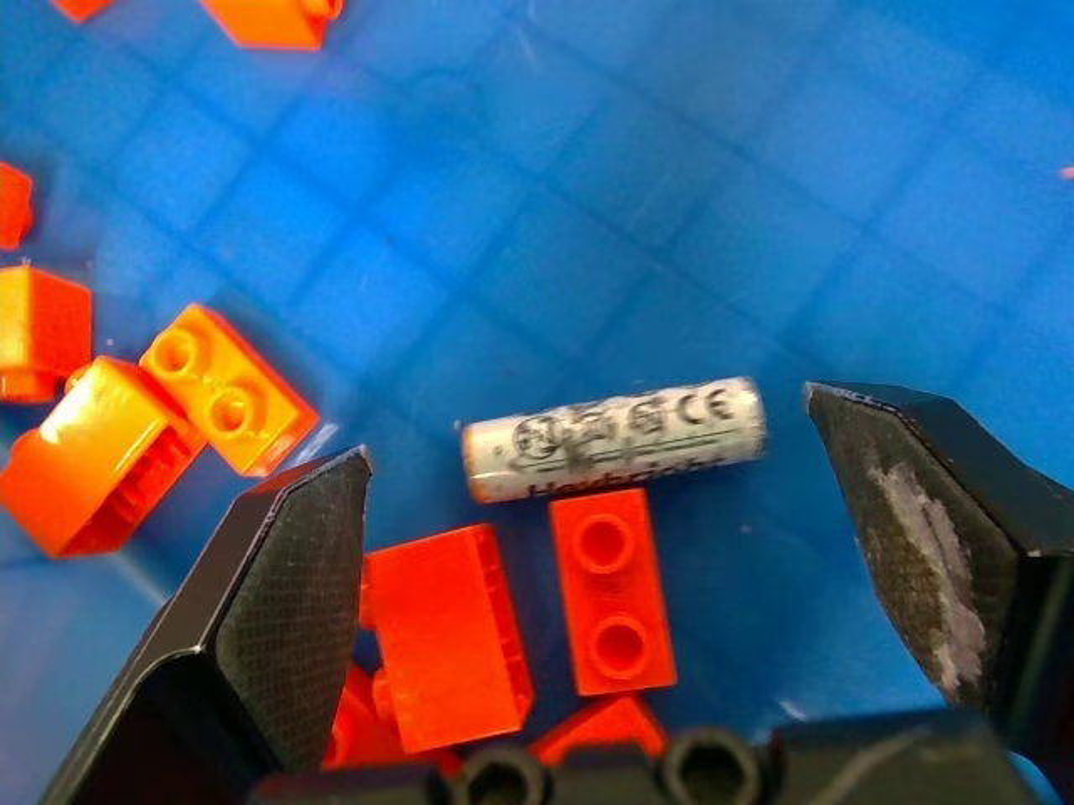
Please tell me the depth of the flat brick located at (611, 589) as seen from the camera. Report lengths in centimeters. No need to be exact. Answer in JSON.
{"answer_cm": 11}
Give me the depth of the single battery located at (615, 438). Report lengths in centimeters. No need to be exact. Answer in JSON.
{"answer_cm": 11}
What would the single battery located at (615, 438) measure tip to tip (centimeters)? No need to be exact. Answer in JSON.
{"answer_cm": 5}
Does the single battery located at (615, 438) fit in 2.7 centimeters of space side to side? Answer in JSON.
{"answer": true}
